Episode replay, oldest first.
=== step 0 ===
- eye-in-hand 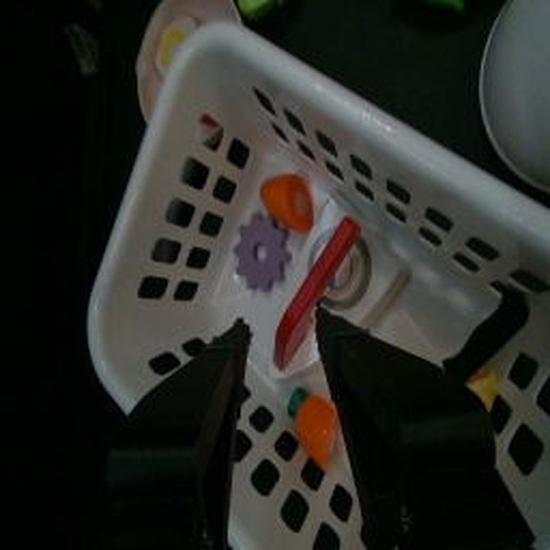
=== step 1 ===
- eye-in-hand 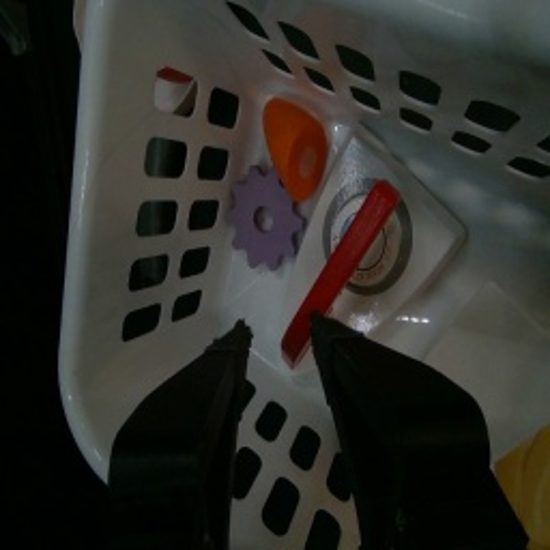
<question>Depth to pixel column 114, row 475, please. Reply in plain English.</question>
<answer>Seen from the camera, pixel column 114, row 475 lies at a depth of 6.9 cm.</answer>
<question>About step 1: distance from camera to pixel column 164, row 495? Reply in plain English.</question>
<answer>Pixel column 164, row 495 has a depth from the camera of 6.9 cm.</answer>
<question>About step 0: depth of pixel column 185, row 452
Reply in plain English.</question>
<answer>In camera coordinates, pixel column 185, row 452 has a depth of 7.0 cm.</answer>
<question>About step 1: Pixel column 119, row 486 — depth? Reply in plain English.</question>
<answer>From the lens, pixel column 119, row 486 is about 6.8 cm away.</answer>
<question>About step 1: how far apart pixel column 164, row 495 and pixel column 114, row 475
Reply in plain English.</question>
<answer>The real-world distance between pixel column 164, row 495 and pixel column 114, row 475 is approximately 1.1 cm.</answer>
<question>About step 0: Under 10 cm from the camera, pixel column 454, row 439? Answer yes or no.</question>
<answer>yes</answer>
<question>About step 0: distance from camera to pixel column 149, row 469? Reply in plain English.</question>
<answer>The camera sees pixel column 149, row 469 at a depth of 6.9 cm.</answer>
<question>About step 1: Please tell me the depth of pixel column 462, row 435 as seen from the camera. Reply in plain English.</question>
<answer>The depth of pixel column 462, row 435 is 7.2 cm.</answer>
